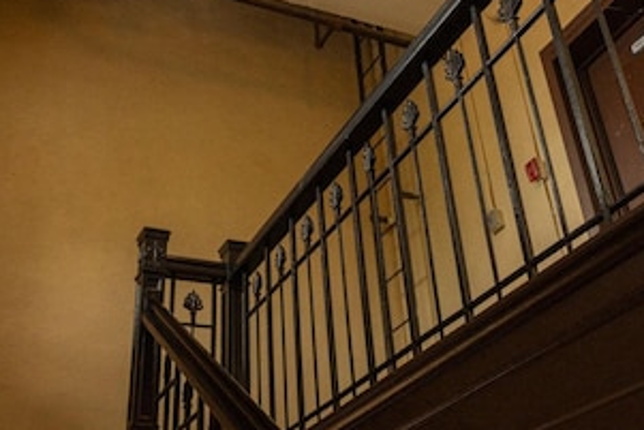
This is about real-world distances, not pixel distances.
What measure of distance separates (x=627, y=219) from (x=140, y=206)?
13.3 feet

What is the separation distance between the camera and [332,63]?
6.34 meters

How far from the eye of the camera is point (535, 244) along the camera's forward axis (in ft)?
13.8

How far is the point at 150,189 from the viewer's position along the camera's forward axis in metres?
5.16

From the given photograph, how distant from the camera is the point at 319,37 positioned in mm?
6242

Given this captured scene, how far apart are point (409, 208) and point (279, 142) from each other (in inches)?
39.2

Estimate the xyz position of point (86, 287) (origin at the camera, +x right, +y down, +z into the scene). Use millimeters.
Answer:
(-1289, 392, 4714)

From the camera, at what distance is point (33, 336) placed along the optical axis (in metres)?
4.48

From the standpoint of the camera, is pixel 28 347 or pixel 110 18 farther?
pixel 110 18

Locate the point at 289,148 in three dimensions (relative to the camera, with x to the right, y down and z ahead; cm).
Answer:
(-22, -46, 577)

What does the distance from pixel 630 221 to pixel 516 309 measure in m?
0.32

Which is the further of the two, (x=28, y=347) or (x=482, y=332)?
(x=28, y=347)

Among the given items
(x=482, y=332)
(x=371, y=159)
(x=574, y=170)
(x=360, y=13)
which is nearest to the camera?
(x=482, y=332)

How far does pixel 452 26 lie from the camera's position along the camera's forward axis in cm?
201

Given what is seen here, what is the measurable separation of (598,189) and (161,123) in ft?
13.7

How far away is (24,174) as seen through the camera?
4.86m

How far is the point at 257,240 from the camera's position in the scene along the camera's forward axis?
3.08m

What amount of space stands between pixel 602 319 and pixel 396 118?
4.67 metres

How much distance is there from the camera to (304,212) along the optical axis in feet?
9.43

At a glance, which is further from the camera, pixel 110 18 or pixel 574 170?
pixel 110 18

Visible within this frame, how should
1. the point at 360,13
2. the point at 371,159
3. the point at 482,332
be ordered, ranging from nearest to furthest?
the point at 482,332 < the point at 371,159 < the point at 360,13

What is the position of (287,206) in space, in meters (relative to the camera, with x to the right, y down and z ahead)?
(-0.11, -0.03, 2.85)

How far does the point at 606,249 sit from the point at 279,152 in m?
4.41
